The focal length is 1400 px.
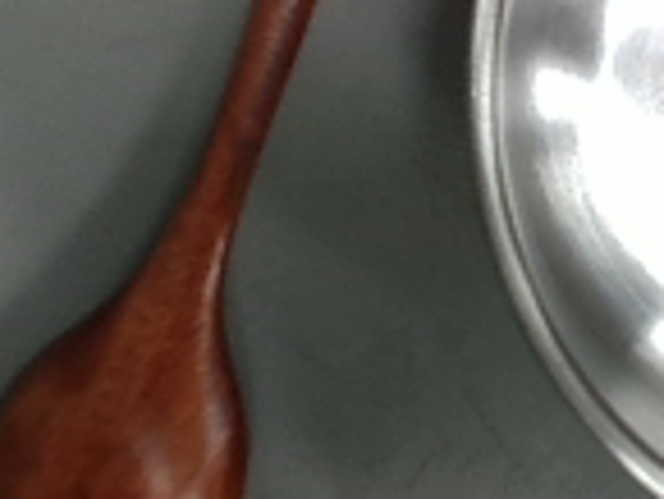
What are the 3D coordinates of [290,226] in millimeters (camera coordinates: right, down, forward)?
(-7, -4, 225)

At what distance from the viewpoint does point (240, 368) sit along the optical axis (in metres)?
0.23

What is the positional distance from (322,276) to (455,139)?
31 mm

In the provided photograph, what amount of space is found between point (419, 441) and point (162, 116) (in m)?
0.07

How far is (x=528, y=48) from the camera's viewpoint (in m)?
0.21

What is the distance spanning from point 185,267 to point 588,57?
70 millimetres

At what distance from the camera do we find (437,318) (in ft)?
0.73

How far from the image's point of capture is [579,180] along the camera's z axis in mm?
216

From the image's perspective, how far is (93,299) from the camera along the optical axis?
9.12 inches

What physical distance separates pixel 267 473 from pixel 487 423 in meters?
0.04

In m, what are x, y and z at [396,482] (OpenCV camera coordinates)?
(0.010, 0.038, 0.226)

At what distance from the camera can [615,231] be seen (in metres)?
0.22

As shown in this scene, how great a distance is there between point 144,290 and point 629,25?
0.09 metres

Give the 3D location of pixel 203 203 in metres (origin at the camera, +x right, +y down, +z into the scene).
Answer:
(-0.019, -0.007, 0.216)

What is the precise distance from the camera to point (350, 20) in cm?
22.1

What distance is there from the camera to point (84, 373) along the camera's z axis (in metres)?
0.22

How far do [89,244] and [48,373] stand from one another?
22 mm

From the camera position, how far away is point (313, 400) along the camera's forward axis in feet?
0.74
